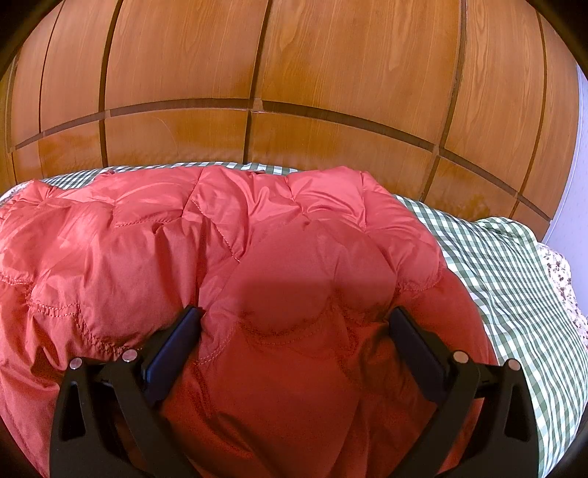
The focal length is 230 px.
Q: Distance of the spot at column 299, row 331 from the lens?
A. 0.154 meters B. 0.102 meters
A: B. 0.102 meters
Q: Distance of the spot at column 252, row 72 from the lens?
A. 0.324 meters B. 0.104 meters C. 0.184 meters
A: A. 0.324 meters
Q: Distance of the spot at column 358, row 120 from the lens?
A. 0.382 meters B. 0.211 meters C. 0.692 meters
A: A. 0.382 meters
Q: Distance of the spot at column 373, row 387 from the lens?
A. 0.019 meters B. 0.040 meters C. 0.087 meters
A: C. 0.087 meters
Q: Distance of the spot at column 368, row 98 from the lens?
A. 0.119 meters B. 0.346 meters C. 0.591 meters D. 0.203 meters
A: B. 0.346 meters
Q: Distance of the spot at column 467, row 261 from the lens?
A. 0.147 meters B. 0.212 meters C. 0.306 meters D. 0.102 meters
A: C. 0.306 meters
